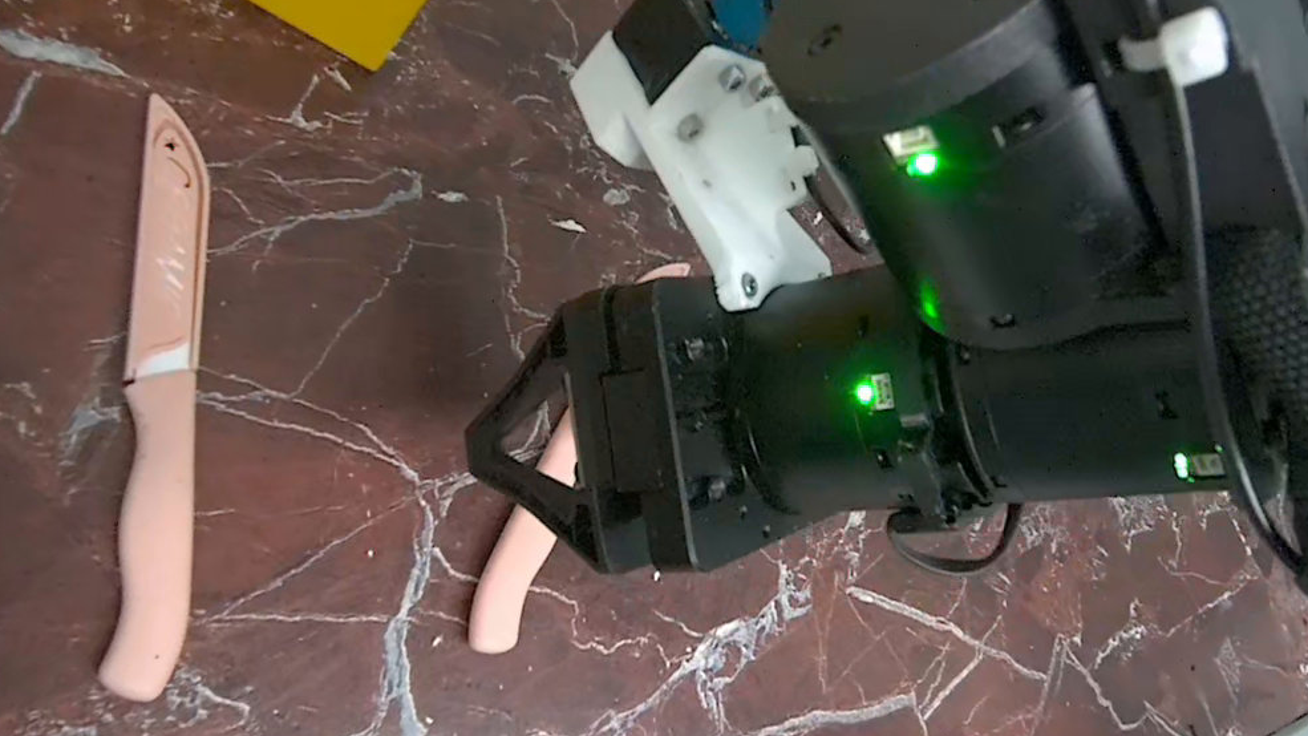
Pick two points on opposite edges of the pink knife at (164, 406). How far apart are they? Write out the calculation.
Actual size ≈ 16.2 cm
Opposite edges: (140, 698), (187, 130)
Size in pixels = √((187 - 140)² + (698 - 130)²) = 570 px
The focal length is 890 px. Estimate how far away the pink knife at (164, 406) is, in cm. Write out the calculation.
Depth = focal length × actual size / size in pixels = 890 × 16.2 / 570 = 25.3 cm
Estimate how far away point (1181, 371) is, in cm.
15.9
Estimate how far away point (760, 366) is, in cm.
21.7
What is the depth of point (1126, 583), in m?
0.530
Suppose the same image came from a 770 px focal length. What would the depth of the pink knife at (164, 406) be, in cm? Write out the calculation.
Depth = focal length × actual size / size in pixels = 770 × 16.2 / 570 = 21.9 cm
